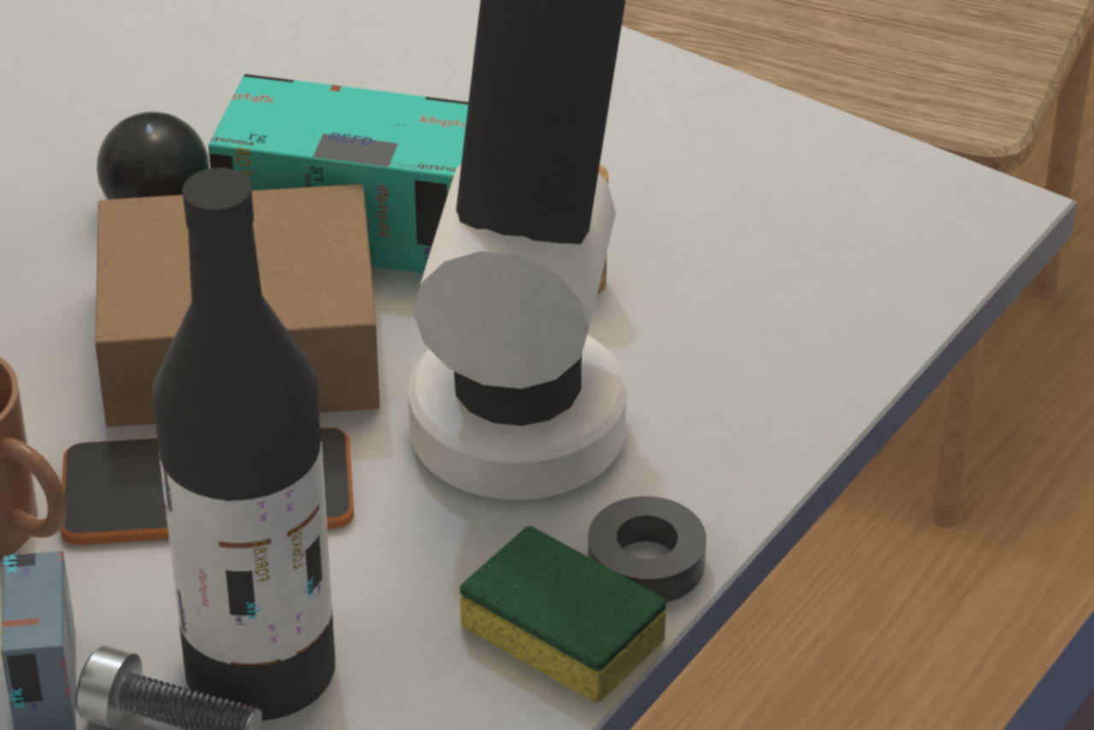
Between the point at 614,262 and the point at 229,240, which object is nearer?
the point at 229,240

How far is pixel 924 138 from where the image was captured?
2532 mm

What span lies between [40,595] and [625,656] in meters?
0.289

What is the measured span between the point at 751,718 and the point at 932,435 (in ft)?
1.435

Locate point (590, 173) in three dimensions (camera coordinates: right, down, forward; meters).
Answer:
(0.022, -0.096, 1.438)

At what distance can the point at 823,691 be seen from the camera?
104.32 inches

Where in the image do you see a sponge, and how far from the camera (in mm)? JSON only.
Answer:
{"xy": [562, 613], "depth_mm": 1432}

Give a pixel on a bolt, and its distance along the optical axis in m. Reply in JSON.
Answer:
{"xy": [131, 692], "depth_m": 1.396}

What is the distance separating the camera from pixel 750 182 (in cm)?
175.1

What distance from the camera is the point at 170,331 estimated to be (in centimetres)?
154.6

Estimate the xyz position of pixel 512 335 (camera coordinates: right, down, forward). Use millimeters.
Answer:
(-18, -15, 1469)

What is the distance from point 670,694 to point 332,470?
45.48 inches

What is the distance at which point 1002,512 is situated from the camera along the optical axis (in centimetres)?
283.2

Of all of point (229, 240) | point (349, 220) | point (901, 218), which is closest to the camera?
point (229, 240)

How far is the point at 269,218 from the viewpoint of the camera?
162.1 cm

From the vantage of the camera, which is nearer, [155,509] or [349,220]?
[155,509]

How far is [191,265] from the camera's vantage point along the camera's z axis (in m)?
1.268

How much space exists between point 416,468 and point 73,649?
0.724 ft

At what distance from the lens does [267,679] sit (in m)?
1.398
